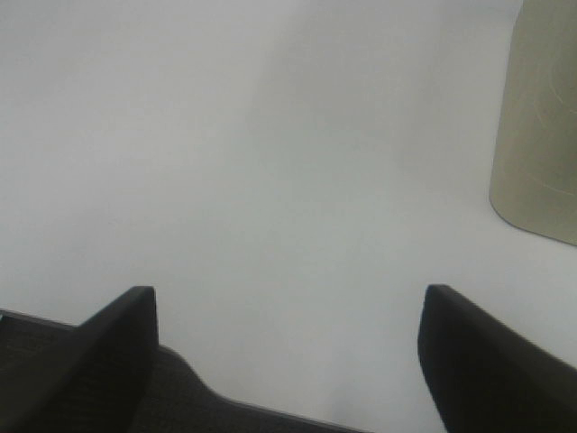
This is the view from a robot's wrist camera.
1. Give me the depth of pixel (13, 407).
Looks like 6.6 cm.
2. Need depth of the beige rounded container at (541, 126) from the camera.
It's about 30.9 cm away.
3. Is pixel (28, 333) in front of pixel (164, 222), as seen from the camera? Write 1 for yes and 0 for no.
1
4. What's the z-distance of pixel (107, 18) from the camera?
53.1 cm from the camera.
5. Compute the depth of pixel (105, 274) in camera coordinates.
35.7 cm, roughly.
